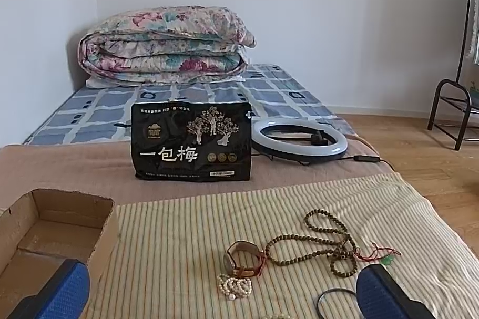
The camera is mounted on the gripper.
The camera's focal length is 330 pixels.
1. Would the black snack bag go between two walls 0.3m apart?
Yes
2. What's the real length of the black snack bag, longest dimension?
0.233m
